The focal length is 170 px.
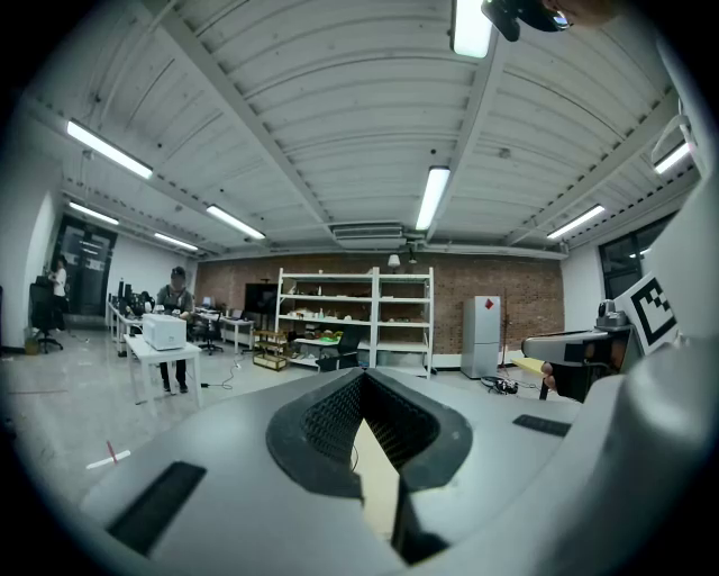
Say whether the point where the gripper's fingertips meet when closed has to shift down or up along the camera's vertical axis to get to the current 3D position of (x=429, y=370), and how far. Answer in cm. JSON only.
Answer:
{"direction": "down", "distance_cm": 135.0}

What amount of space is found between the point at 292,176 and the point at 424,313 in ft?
10.452

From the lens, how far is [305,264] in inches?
154.61

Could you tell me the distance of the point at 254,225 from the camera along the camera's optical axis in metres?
3.146

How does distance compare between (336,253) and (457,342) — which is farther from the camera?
(336,253)

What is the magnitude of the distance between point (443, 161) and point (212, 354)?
16.876ft

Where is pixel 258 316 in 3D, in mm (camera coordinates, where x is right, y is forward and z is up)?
(-2505, 3725, -750)

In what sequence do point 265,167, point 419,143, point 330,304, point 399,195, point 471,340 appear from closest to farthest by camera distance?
point 419,143 < point 265,167 < point 399,195 < point 471,340 < point 330,304

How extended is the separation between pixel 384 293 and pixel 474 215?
2246mm

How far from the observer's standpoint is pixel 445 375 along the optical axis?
9.122 feet

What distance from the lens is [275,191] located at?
7.087ft

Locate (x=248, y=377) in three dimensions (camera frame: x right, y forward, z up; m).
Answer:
(-1.818, 2.238, -1.473)

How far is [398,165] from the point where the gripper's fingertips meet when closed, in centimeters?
218.7

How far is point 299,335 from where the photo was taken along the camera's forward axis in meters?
3.270

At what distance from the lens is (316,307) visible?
361.6 centimetres

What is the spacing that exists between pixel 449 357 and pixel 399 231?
2677mm

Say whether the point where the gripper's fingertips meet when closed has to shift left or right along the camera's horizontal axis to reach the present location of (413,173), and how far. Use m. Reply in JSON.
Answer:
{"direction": "right", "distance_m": 0.625}

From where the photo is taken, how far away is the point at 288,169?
1644mm

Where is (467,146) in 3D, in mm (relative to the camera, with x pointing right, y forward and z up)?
(923, 1089, 1216)

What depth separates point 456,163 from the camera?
1349 millimetres

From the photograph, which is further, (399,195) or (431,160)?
(399,195)

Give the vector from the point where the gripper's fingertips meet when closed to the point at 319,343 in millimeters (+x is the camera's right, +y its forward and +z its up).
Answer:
(-763, 2773, -976)

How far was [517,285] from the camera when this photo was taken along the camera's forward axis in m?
3.031

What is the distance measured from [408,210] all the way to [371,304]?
1.865 meters

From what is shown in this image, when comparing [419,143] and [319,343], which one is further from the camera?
[319,343]

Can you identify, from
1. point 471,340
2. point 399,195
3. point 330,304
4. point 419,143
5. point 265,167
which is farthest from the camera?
point 330,304

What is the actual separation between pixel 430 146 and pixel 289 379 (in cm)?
364.7
